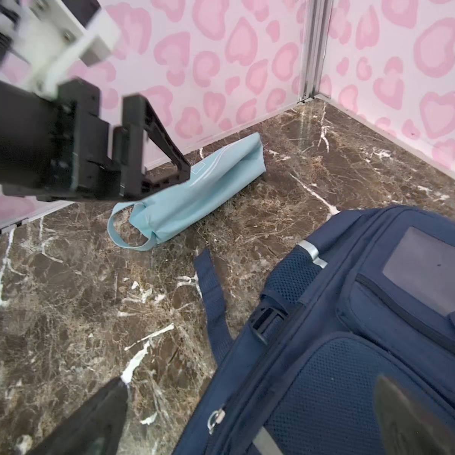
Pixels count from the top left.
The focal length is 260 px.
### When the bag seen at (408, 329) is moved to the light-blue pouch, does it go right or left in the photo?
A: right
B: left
B

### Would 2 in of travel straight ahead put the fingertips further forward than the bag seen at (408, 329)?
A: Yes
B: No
B

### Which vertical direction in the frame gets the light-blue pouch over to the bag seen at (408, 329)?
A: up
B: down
B

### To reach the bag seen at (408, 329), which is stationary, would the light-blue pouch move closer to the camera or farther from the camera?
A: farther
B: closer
B

